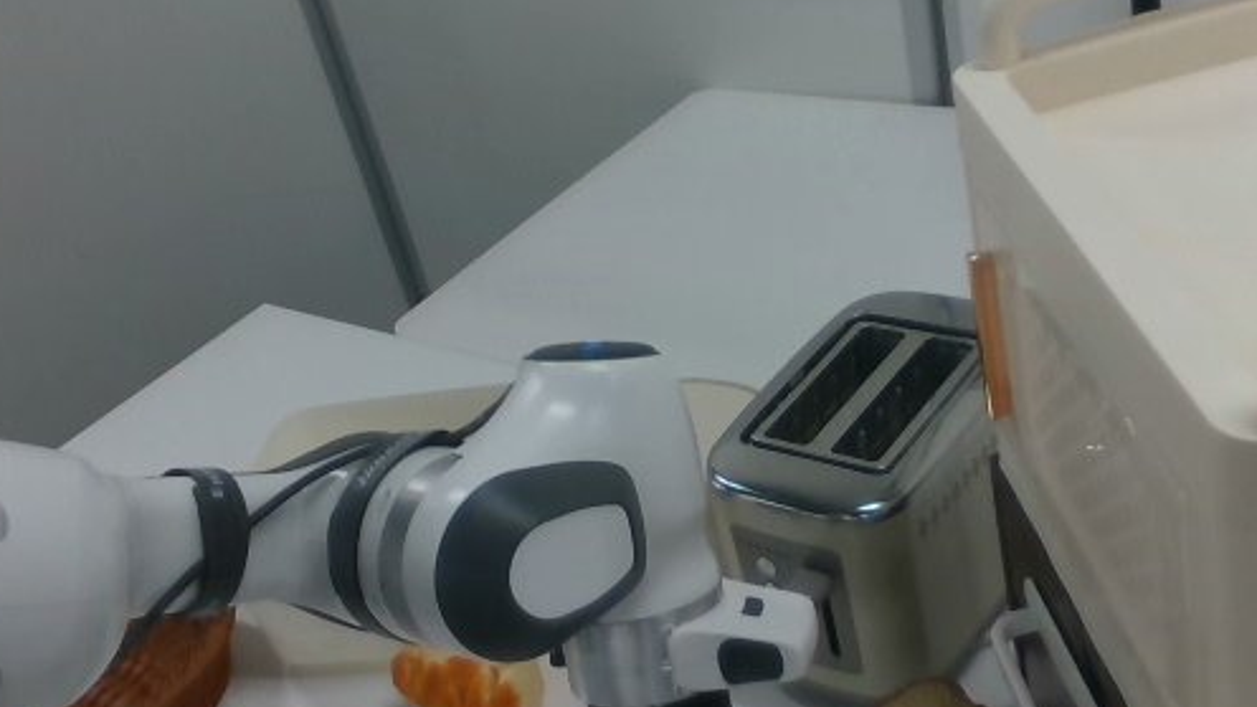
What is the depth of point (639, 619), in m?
0.75
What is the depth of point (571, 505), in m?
0.69
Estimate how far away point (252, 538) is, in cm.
72.3
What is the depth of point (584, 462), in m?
0.72
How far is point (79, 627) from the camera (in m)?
0.54
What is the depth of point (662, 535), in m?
0.75
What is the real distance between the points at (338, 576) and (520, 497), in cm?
11.0
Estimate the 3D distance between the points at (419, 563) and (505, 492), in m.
0.05
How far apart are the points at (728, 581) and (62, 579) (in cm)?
37.0
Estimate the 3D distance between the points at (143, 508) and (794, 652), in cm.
31.3
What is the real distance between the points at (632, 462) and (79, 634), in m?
0.28
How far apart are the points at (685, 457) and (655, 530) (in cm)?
4.0
